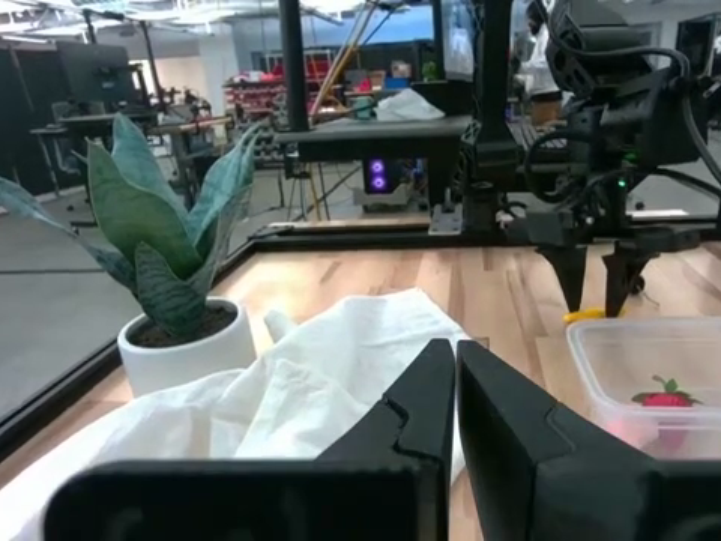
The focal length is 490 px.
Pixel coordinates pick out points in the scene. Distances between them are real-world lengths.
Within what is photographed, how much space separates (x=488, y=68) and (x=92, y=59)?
3.999m

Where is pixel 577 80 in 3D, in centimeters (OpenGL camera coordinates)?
(20.0, 17.6, -43.0)

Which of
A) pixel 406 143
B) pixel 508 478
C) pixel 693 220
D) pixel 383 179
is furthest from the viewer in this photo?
pixel 383 179

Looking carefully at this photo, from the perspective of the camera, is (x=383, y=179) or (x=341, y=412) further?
(x=383, y=179)

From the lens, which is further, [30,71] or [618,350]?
[30,71]

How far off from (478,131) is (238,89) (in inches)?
171.48

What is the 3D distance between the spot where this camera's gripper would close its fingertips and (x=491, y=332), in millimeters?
397

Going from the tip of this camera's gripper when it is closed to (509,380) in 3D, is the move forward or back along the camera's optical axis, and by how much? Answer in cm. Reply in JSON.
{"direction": "back", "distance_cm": 2.8}

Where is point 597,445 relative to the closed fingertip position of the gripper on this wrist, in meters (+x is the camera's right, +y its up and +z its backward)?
(0.009, -0.002, 0.049)

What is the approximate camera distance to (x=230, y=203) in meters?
0.383

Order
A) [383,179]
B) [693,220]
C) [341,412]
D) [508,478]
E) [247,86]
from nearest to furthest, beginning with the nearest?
[508,478], [341,412], [693,220], [383,179], [247,86]

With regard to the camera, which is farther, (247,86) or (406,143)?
(247,86)

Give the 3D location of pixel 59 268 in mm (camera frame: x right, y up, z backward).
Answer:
(-2016, 14, -3478)

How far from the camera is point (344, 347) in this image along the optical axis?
423 mm

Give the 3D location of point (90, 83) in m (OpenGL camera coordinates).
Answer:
(-1.957, 1.367, -3.759)

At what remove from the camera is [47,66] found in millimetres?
3939

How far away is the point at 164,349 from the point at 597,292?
455 millimetres

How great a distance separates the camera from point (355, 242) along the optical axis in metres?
0.776

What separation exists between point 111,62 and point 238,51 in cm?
116.9

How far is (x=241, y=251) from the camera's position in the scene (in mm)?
772

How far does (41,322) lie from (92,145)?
9.464ft

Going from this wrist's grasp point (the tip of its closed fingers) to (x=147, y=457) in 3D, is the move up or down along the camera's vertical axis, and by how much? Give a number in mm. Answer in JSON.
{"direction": "down", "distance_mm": 94}

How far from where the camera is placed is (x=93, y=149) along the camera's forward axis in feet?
0.966

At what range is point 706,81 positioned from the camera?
0.358m

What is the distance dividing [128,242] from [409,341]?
26.3cm

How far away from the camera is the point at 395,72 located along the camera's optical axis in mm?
4130

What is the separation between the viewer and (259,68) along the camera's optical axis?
4.655 meters
